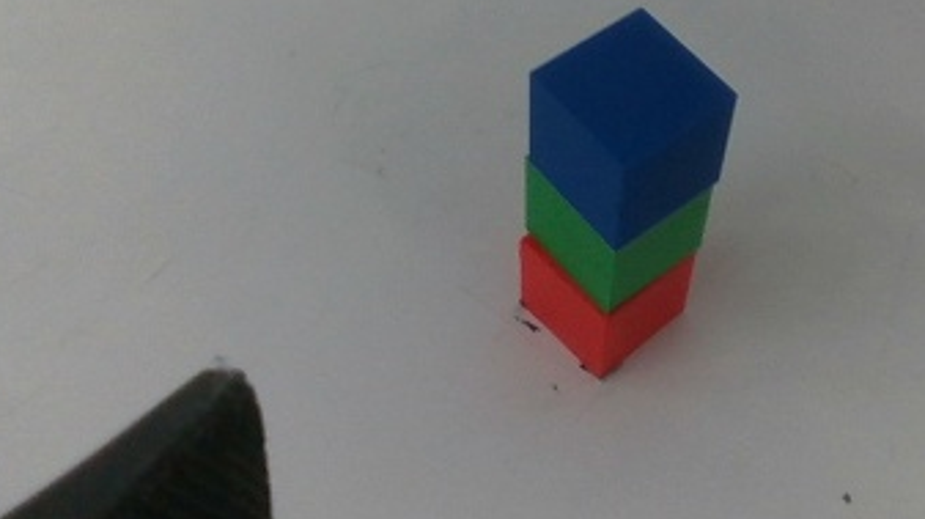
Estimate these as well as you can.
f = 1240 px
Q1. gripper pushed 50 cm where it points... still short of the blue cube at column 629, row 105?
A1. No

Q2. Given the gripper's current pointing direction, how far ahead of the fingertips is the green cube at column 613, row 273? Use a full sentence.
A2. Looking down the gripper's axis, the fingertips are behind the green cube at column 613, row 273 by 29.6 cm.

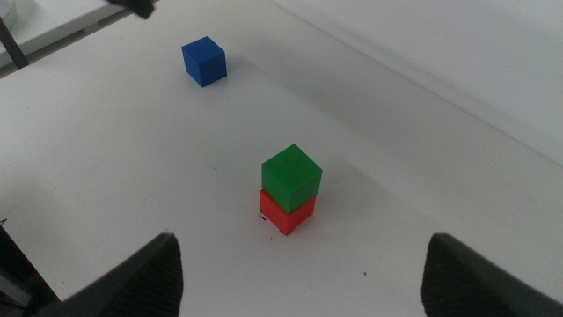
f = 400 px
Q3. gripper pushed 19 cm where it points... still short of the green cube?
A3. Yes

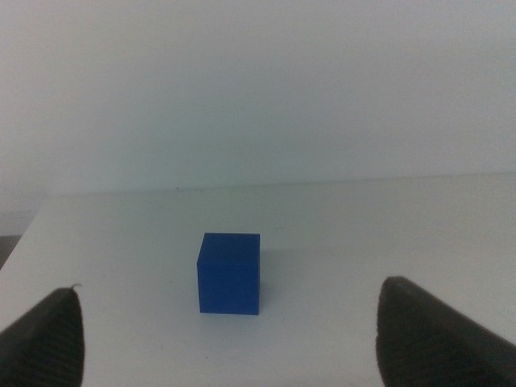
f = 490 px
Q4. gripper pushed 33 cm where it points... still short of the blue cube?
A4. No

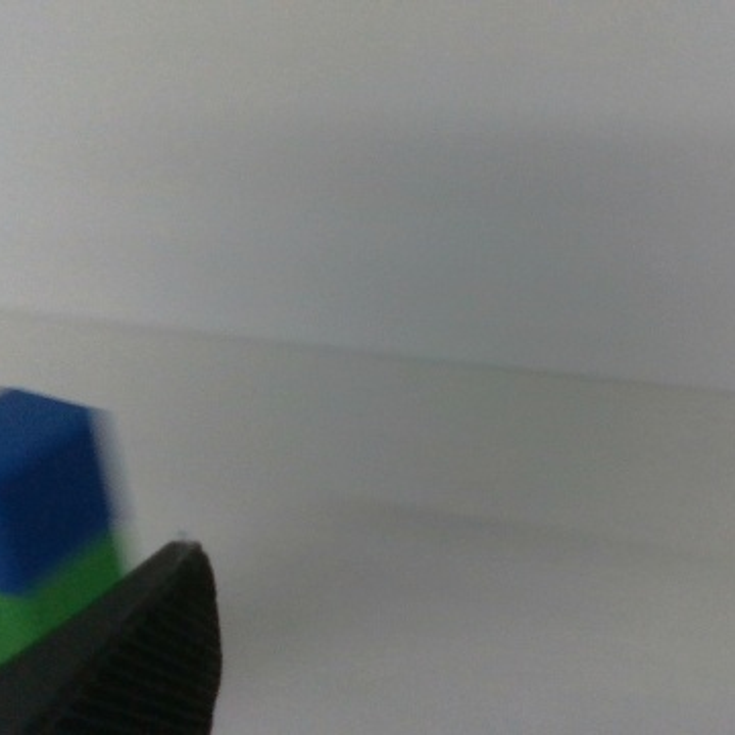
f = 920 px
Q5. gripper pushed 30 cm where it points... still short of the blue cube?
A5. No

